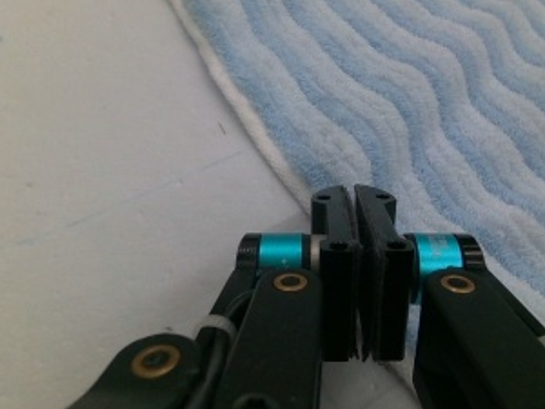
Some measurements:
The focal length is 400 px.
**Question:** If you measured straight from the spot at pixel 367,64 to the spot at pixel 173,124 with a ruler, what would you get in m?
**Answer:** 0.080 metres

**Question:** Depth of the spot at pixel 173,328 from the viewer in m?
**Answer:** 0.104 metres

**Question:** Which of the two, the spot at pixel 402,264 or the spot at pixel 88,51, is further from the camera?
**Answer:** the spot at pixel 88,51

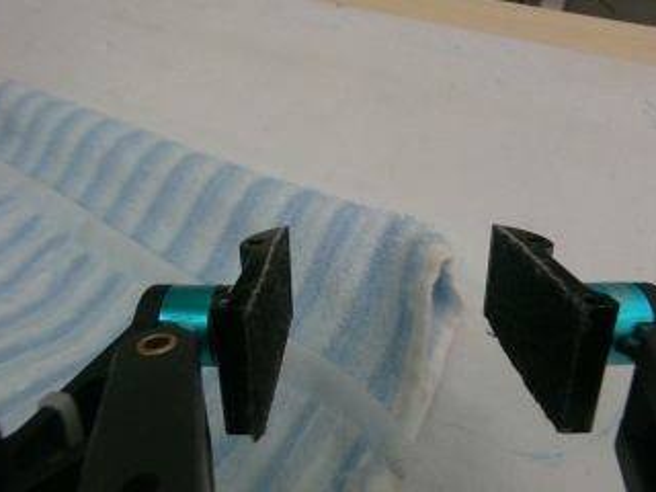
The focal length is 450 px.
**Question:** If you measured straight from the spot at pixel 536,115 to the spot at pixel 87,91 with a ruler, what would you get in m?
**Answer:** 0.243 metres

**Question:** Depth of the spot at pixel 603,343 from the viewer in m?
**Answer:** 0.068 metres

**Question:** Which of the two, the spot at pixel 638,449 or the spot at pixel 536,115, is further from the camera?
**Answer:** the spot at pixel 536,115

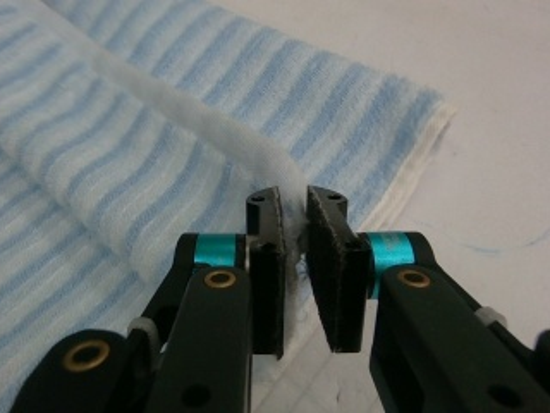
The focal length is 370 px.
**Question:** If you measured straight from the spot at pixel 93,233 to the spot at pixel 337,281 with a ruler, what would you get in m?
**Answer:** 0.119 metres

**Question:** Depth of the spot at pixel 337,281 from the viewer in m?
**Answer:** 0.079 metres

**Question:** Which of the two, the spot at pixel 6,195 or the spot at pixel 143,212, is further from the camera?
**Answer:** the spot at pixel 6,195

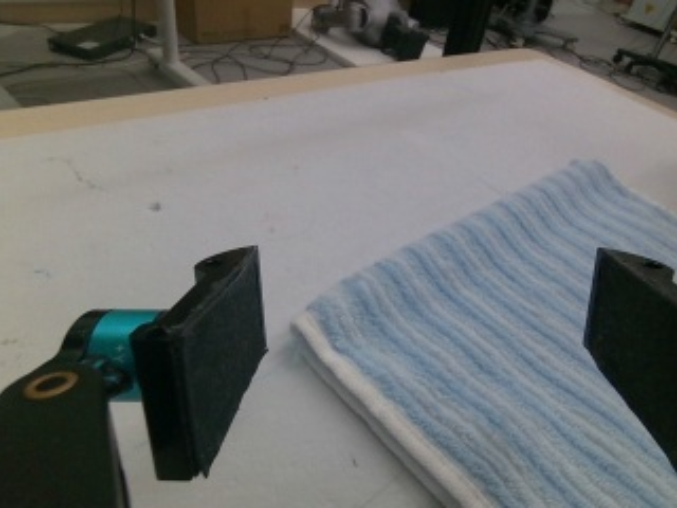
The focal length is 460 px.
**Question:** If you measured straight from the spot at pixel 227,136 to the spot at pixel 367,295 with a ruler, what would you get in m?
**Answer:** 0.161 metres

**Question:** Depth of the spot at pixel 367,295 from the viewer in m?
**Answer:** 0.200 metres

**Question:** Which of the two, the spot at pixel 288,62 or the spot at pixel 227,136, is further from the camera?
**Answer:** the spot at pixel 288,62

